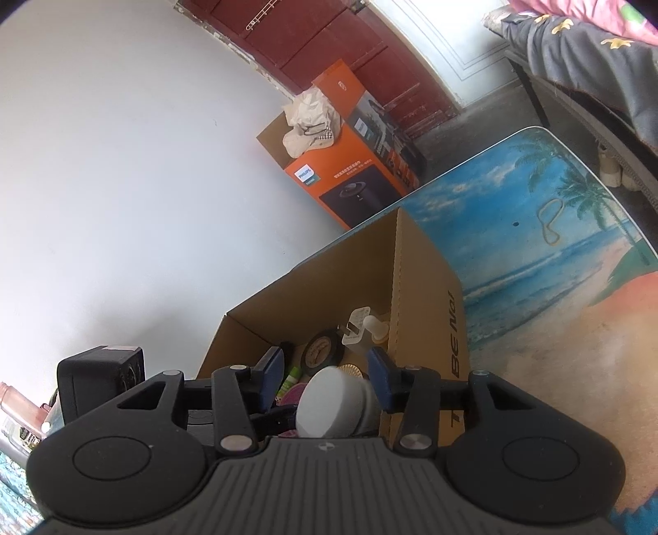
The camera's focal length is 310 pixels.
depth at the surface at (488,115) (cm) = 132.0
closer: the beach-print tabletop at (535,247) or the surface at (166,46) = beach-print tabletop at (535,247)
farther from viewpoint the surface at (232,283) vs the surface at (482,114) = surface at (482,114)
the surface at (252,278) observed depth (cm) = 117.1
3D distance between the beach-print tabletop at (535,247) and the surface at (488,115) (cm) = 153.0
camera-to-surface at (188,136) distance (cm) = 112.8
